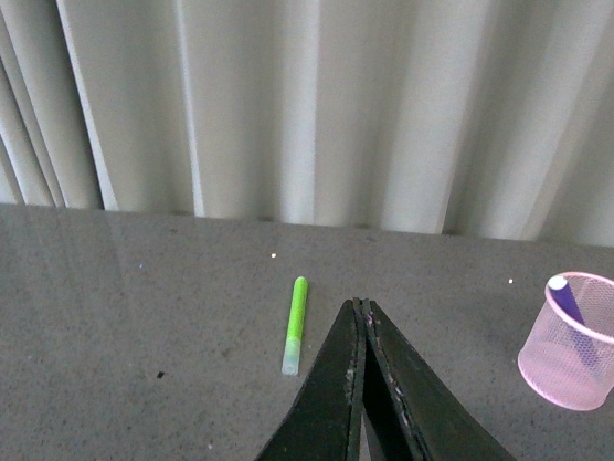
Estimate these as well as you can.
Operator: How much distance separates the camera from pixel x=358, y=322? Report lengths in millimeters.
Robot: 88 millimeters
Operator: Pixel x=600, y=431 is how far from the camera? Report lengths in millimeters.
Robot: 390 millimeters
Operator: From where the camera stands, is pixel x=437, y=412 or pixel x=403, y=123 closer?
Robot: pixel x=437, y=412
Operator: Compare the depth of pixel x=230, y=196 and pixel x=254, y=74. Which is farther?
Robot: pixel x=230, y=196
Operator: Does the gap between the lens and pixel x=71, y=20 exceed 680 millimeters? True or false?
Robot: false
